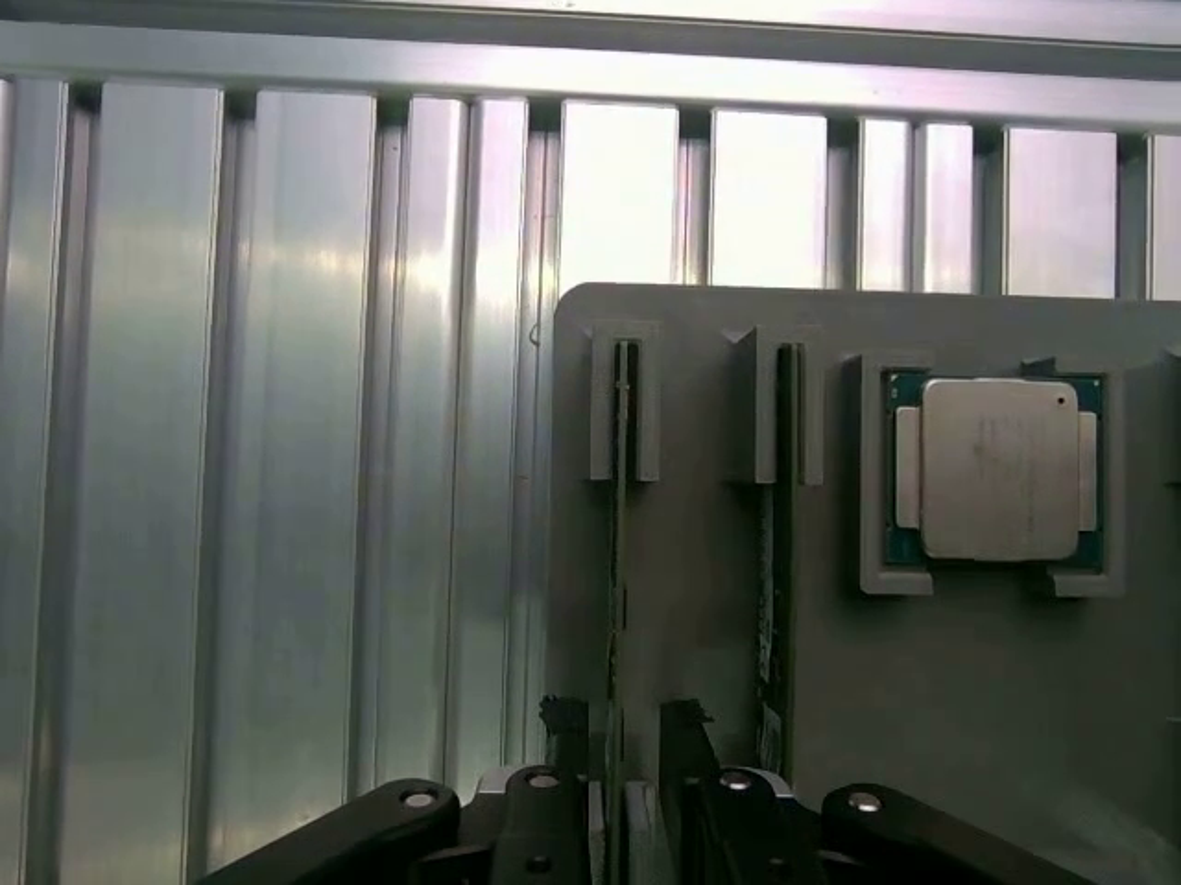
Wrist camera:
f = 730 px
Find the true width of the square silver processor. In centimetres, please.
3.8
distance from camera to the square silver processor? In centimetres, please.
16.9
